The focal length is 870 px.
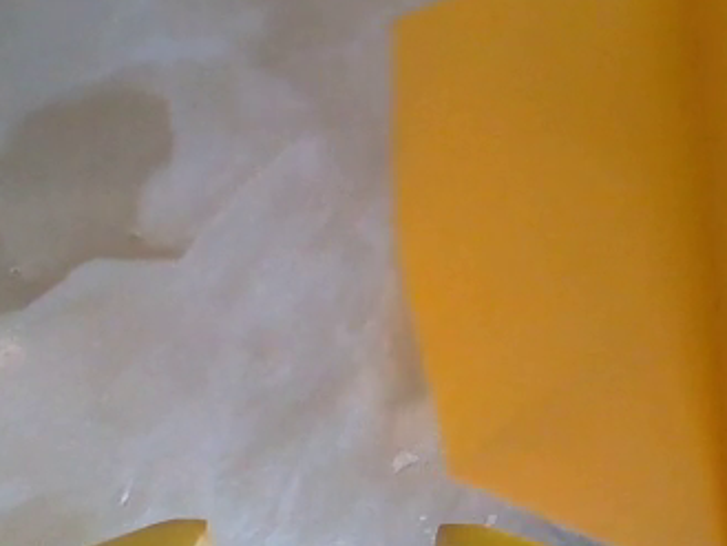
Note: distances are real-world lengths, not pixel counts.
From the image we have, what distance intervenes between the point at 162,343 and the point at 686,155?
0.126 metres

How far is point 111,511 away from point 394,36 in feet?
0.300

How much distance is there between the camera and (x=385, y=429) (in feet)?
0.656

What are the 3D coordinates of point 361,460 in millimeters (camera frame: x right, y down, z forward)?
(-1, 42, 195)

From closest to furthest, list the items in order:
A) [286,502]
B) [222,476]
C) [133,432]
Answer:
[133,432] → [222,476] → [286,502]

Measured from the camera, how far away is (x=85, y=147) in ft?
0.349

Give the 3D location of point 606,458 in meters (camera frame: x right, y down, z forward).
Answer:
(0.058, 0.044, 0.212)

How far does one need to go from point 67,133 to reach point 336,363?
0.273 feet

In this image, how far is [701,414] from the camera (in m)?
0.212

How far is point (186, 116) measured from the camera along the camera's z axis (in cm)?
11.9

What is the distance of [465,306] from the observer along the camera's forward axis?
0.191 metres

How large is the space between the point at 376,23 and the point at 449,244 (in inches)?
2.12

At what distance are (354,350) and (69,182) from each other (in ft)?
0.271

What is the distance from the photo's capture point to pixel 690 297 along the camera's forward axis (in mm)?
204

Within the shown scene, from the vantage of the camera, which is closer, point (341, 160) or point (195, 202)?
point (195, 202)

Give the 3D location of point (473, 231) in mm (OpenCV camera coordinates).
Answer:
(23, -9, 183)

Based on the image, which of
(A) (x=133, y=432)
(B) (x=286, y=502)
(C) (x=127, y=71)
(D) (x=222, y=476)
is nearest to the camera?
(C) (x=127, y=71)

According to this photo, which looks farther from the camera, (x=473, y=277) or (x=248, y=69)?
(x=473, y=277)

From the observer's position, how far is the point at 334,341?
0.555ft

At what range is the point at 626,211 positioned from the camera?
0.193m

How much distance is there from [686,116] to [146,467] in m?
0.136

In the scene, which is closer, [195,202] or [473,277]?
[195,202]

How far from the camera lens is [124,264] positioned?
0.119 meters
